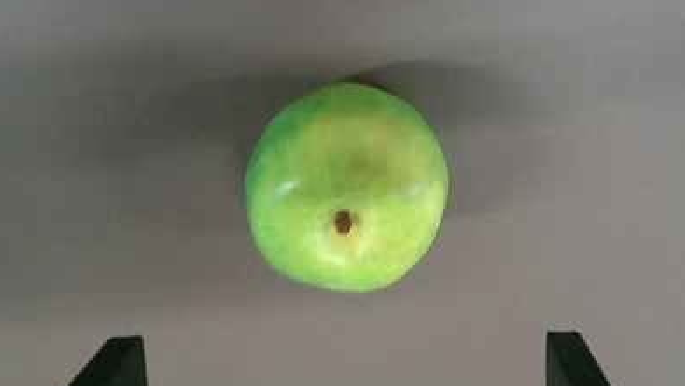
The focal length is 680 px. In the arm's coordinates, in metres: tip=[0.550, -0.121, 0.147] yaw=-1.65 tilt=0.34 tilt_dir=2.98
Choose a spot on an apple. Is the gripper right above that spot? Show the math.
Apple: pixel (346, 186)
Going straight down, the gripper lands at: (367, 135)
Gap right in the picture: about -0.008 m
Gap up in the picture: about -0.017 m
Picture right, in the arm's axes = (cos(yaw), sin(yaw)) = (cos(-1.65), sin(-1.65)) = (-0.079, -0.997)
Picture up, in the arm's axes = (-sin(yaw), cos(yaw)) = (0.997, -0.079)
Move = gap right * picture right + gap up * picture up = -0.008 * (-0.079, -0.997) + (-0.017) * (0.997, -0.079) = (-0.016, 0.009) m
New position = tip + move = (0.550, -0.121) + (-0.016, 0.009) = (0.534, -0.112) m
Length of the move = sqrt((-0.016)^2 + 0.009^2) = 0.018 m
Lined up (within 0.02 m)? 0.018 < 0.02, so yes
